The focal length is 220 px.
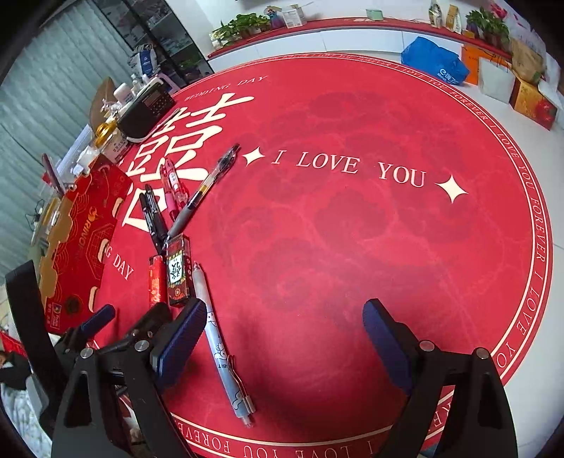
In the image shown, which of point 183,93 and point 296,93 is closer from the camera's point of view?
point 296,93

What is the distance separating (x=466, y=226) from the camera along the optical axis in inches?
4.65

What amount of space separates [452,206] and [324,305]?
123mm

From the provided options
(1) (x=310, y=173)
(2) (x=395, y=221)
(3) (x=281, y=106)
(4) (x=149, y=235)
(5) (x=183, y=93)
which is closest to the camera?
(2) (x=395, y=221)

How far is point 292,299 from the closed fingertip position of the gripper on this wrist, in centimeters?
1.5

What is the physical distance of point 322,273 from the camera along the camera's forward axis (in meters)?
0.144

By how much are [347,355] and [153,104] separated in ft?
2.007

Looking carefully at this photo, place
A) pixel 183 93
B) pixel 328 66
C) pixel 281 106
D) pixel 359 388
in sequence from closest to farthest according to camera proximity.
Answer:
pixel 359 388
pixel 281 106
pixel 328 66
pixel 183 93

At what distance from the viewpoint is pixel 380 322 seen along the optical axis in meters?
0.087

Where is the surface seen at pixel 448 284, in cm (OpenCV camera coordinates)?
(10.7, 2.8, 11.0)

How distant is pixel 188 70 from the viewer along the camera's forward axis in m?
1.579

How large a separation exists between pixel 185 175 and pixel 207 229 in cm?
10.7

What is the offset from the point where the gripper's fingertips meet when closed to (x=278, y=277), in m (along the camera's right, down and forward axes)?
(-0.005, -0.011, 0.024)

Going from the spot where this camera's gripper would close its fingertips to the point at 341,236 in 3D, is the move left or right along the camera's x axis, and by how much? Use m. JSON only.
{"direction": "right", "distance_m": 0.039}

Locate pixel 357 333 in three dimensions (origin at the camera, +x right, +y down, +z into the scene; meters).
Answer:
(0.045, 0.057, 0.120)

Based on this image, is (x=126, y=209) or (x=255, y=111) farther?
(x=126, y=209)

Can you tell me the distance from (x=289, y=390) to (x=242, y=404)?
0.035 m

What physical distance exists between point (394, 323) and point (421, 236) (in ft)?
0.253

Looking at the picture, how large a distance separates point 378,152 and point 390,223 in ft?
0.238

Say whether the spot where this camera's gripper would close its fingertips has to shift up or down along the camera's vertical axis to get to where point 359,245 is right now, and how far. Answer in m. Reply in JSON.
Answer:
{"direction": "up", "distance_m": 0.033}

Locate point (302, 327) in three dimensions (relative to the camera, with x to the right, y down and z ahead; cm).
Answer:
(1.2, 5.6, 13.3)

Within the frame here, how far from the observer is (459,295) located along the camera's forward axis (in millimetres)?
104

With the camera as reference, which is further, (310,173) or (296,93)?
(296,93)

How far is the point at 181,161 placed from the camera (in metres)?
0.271

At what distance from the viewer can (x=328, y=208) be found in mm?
162

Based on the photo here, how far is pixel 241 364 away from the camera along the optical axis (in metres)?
0.134

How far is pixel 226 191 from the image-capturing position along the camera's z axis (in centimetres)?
20.8
